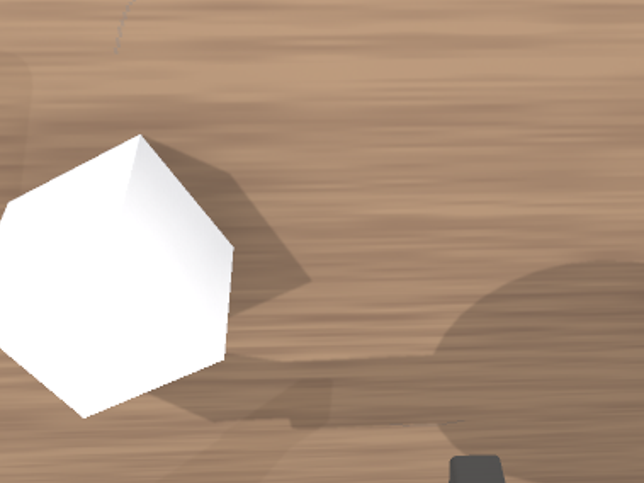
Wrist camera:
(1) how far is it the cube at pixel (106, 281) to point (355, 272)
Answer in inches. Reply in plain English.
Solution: I get 2.5 in.
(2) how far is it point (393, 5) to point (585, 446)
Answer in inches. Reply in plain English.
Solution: I get 5.8 in.
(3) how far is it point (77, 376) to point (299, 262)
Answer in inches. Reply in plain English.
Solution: I get 2.2 in.
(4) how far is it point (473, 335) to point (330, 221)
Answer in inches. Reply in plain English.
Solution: I get 2.0 in.
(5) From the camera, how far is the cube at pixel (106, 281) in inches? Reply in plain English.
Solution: I'd estimate 6.0 in.
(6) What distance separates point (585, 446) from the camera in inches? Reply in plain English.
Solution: Looks like 9.6 in.
